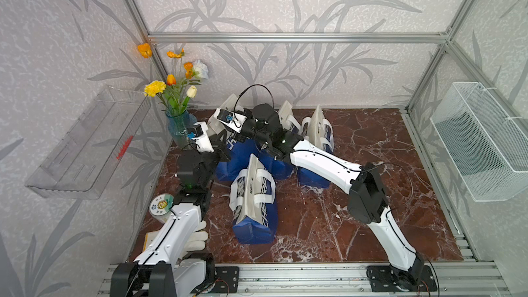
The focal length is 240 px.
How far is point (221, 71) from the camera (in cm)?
110.6
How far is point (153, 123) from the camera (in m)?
1.041
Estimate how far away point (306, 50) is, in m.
1.034
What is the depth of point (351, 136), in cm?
112.6
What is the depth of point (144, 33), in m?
0.923
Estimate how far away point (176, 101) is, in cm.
96.5
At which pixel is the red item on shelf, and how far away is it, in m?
(128, 142), 0.701 m
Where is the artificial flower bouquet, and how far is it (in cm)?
(174, 95), 95.0 cm
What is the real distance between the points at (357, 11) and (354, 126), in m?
0.506
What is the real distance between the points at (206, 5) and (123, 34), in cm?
30.9
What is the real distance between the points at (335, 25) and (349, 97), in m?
0.397
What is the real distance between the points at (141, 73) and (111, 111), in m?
0.230
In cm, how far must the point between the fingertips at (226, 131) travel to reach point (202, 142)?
11.6
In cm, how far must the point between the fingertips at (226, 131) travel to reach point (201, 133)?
11.8
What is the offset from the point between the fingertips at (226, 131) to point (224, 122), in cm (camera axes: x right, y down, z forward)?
2.7, -2.5, -12.6
